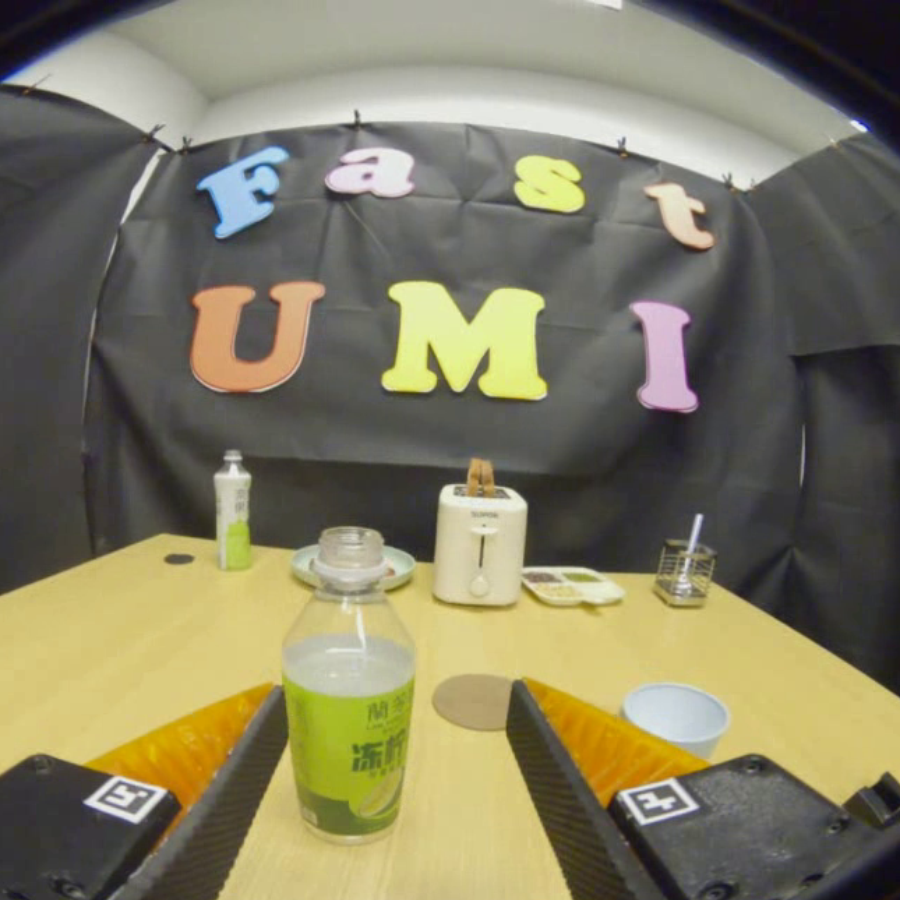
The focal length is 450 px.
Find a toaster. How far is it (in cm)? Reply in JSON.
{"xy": [479, 544], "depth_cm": 57.1}
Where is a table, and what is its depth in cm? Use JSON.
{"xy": [59, 657], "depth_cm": 29.8}
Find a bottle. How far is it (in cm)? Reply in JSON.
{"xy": [349, 691], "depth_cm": 14.7}
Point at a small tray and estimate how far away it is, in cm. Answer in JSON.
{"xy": [572, 586], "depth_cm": 65.8}
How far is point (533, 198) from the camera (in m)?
0.792
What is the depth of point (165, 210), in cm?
78.8
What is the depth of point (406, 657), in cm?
16.3
